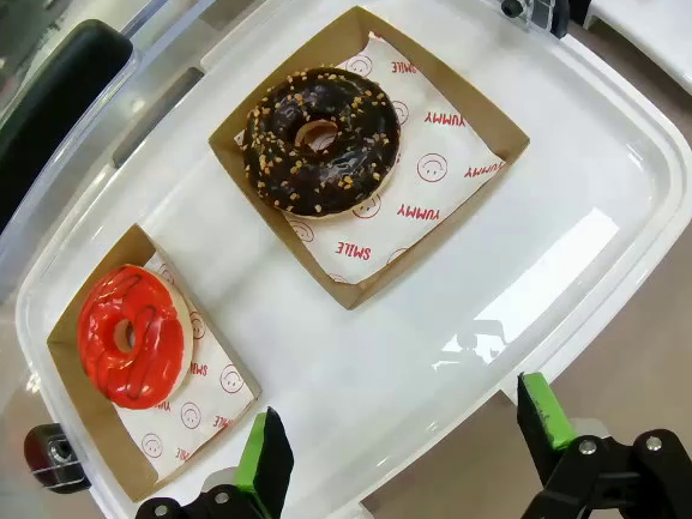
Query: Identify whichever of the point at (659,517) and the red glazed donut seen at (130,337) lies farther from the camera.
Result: I think the red glazed donut seen at (130,337).
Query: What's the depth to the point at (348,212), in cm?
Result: Its depth is about 25.1 centimeters.
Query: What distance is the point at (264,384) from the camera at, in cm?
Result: That's 25.4 centimeters.
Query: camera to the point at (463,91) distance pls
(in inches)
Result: Its depth is about 9.0 inches.
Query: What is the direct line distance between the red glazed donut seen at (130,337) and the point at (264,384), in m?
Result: I'd say 0.095 meters.
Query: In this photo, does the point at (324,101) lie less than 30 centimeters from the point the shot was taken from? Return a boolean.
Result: true
